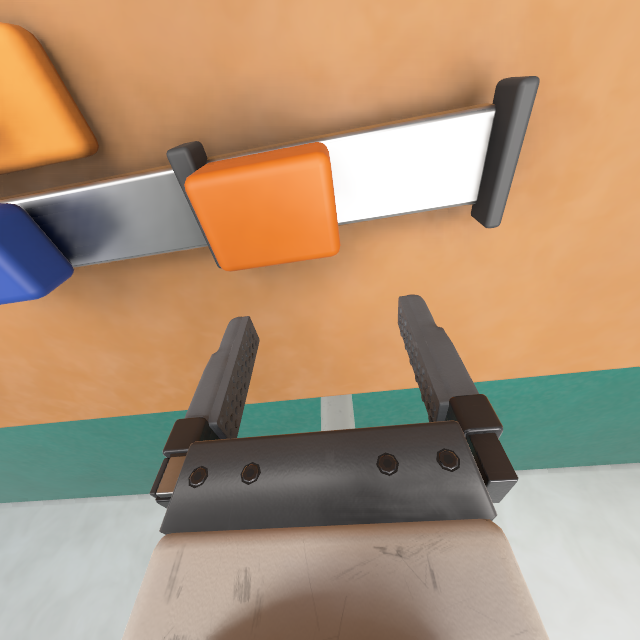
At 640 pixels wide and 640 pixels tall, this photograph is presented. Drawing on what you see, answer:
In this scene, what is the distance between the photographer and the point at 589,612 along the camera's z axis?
6.372ft

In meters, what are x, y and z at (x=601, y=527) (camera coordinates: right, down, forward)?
(2.353, 1.734, 2.262)

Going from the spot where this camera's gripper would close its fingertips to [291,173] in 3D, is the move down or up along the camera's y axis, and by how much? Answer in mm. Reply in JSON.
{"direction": "up", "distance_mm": 70}

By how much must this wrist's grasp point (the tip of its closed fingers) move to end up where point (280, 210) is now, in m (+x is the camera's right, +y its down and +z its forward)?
(-0.023, -0.056, 0.010)

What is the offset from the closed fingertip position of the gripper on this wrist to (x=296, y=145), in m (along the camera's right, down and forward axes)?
(-0.016, -0.104, 0.031)

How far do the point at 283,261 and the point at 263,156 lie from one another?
55 millimetres

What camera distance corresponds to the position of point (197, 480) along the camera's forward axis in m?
0.064

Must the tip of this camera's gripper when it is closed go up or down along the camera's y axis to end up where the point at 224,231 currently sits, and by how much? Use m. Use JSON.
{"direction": "up", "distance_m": 0.048}

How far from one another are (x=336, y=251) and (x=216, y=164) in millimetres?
80

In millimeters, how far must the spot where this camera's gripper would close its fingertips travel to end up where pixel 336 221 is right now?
56

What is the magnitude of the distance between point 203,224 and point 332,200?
70 mm

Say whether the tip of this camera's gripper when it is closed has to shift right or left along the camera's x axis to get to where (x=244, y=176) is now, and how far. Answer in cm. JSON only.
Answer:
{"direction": "left", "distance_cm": 3.9}

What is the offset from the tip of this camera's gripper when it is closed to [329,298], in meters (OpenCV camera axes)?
(0.007, -0.021, 0.136)

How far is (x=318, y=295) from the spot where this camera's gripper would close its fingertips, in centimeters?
13.6

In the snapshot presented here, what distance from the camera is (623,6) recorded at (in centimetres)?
14.3

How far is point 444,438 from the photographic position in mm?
62

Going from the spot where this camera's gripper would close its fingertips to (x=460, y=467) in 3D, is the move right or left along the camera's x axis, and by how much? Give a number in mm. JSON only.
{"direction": "right", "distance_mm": 27}

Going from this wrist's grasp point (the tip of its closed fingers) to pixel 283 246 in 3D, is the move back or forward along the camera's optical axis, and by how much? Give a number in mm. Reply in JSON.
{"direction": "forward", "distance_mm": 23}

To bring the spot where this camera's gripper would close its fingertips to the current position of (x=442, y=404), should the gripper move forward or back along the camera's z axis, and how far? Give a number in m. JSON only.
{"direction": "back", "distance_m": 0.050}

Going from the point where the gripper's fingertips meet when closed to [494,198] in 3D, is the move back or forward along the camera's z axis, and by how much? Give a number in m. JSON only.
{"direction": "forward", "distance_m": 0.034}
